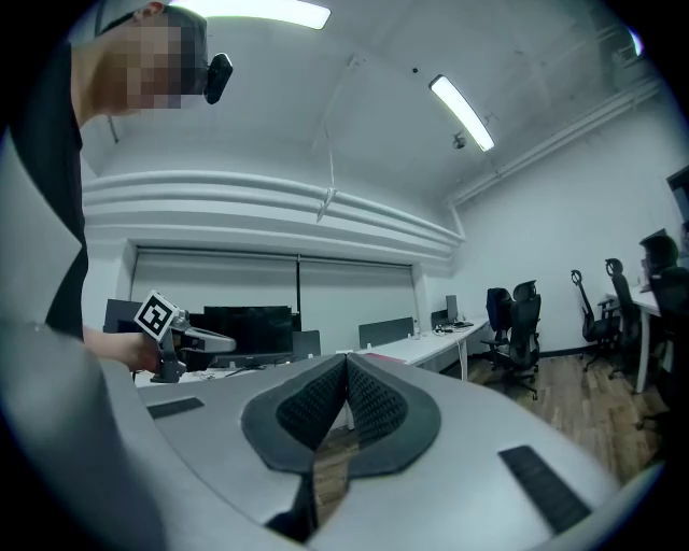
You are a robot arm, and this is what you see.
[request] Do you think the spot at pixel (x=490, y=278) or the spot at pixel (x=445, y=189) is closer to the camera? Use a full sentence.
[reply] Checking the spot at pixel (x=490, y=278) against the spot at pixel (x=445, y=189), the one with less depth is the spot at pixel (x=490, y=278).
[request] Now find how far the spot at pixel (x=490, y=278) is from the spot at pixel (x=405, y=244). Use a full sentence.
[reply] Between the spot at pixel (x=405, y=244) and the spot at pixel (x=490, y=278), the distance is 1.63 m.
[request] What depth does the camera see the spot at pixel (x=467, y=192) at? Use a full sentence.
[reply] From where the picture was taken, the spot at pixel (x=467, y=192) is about 2.19 m away.
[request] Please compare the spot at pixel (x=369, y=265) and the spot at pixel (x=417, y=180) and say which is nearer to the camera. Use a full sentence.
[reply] Of the spot at pixel (x=369, y=265) and the spot at pixel (x=417, y=180), the one in front from the camera's view is the spot at pixel (x=369, y=265).
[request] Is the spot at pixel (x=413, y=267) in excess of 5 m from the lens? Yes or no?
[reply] No
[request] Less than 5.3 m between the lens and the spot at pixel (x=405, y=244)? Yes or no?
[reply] Yes
